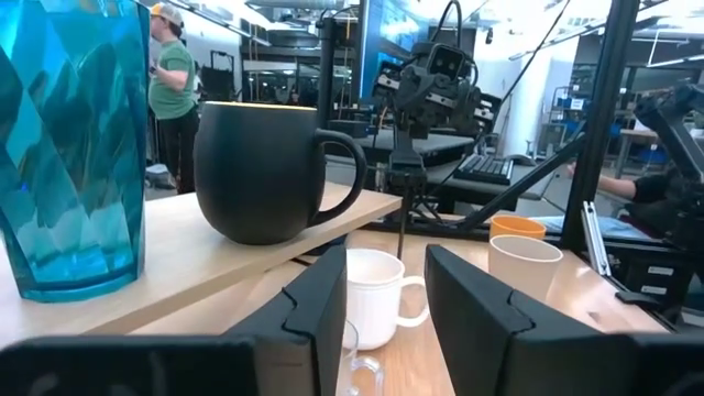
- In a top-to-bottom list of what's in the photo, would the teal tumbler located at (74, 42) be placed ahead of the black mug located at (260, 141)?
- yes
- Someone faces the lens and wants the teal tumbler located at (74, 42). Starting from the handle located at (326, 136), which way should they reach, their right or left?
- right
- Mirror the photo across its vertical centre line. From the handle located at (326, 136), which way is the teal tumbler located at (74, 42) now, left or right?
- right
- If a waterline drawn on the image rose steadily from its bottom edge, which of the black mug located at (260, 141) or the teal tumbler located at (74, 42) would it reach first?
- the black mug
